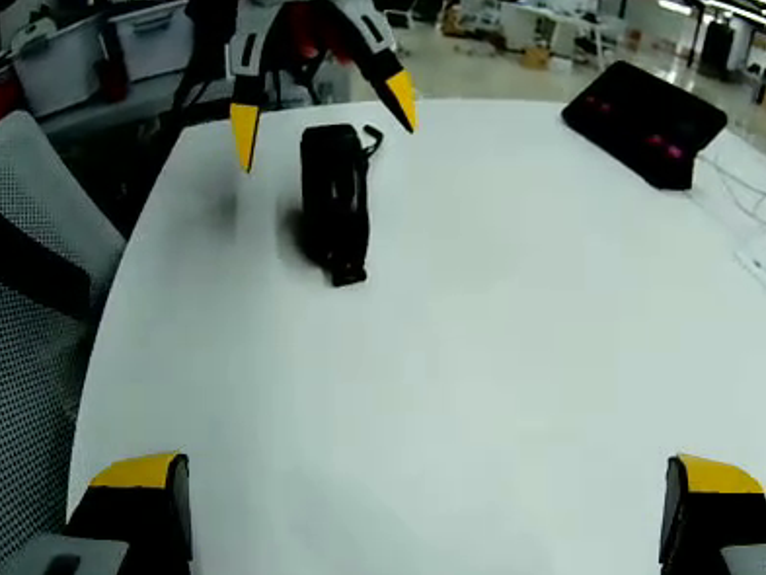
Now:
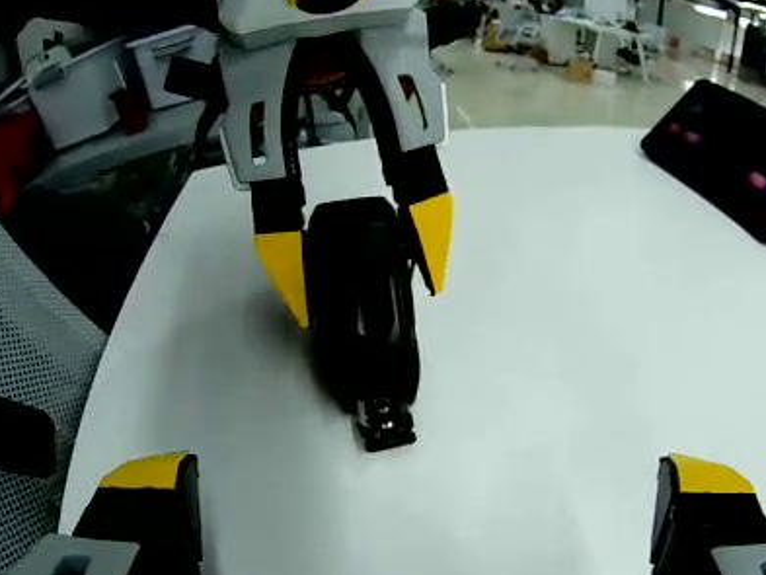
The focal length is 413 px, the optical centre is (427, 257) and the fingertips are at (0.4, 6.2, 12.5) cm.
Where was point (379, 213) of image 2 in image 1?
[348, 131]
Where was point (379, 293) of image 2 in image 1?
[346, 176]
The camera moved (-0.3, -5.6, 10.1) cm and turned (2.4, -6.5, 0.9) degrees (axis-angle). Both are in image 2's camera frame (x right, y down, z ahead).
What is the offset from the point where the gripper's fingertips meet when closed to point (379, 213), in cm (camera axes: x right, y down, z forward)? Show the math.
In image 1: (348, 131)
Lens distortion: too large to triangulate
Depth by eye ≈ 17.5 cm
Right of the camera = (x - centre x) * depth / focal length = (379 - 427) * 17.5 / 413 = -2.0 cm
Down from the camera = (y - centre y) * depth / focal length = (213 - 257) * 17.5 / 413 = -1.9 cm
Offset = (right, down, depth) - fingertips = (-2.0, -1.9, 17.5) - (0.4, 6.2, 12.5) = (-2.4, -8.1, 5.0) cm
If I closed now, would that point be between the fingertips? no
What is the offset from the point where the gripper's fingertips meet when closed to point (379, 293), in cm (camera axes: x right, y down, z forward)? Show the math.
In image 1: (346, 176)
Lens distortion: small
Without the rotation = (346, 176) rotated by (-2.4, 6.5, -0.9) degrees = (393, 196)
Parallax in y = 196 - 293 = -97 px
Pixels from centre = 196 - 257 = -61 px
Depth = (focal length * move down - pixels from centre * move ahead) / parallax = (413 * (-5.6) - (-61) * 10.1) / (-97) = (-2312.8 - (-616.1)) / (-97) = -1696.7 / (-97) = 17.5 cm
Right of the camera = (x - centre x) * depth / focal length = (379 - 427) * 17.5 / 413 = -2.0 cm
Down from the camera = (y - centre y) * depth / focal length = (293 - 257) * 17.5 / 413 = 1.5 cm
Offset = (right, down, depth) - fingertips = (-2.0, 1.5, 17.5) - (0.4, 6.2, 12.5) = (-2.4, -4.7, 5.0) cm
If I closed now, would that point be between the fingertips? no
